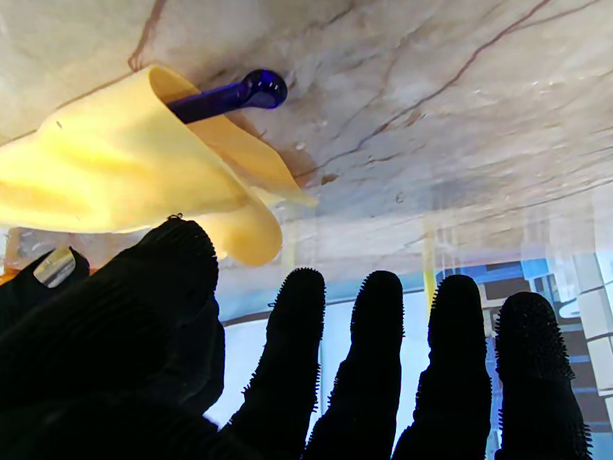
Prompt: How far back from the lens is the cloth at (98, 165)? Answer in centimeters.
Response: 11.9 cm.

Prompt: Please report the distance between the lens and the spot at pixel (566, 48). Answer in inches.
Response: 3.3 in.

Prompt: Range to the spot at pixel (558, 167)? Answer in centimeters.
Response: 14.7 cm.

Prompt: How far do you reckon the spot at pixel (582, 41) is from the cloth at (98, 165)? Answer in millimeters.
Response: 131 mm.

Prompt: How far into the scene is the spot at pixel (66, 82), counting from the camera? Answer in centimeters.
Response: 10.1 cm.

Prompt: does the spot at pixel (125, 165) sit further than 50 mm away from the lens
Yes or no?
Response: Yes.

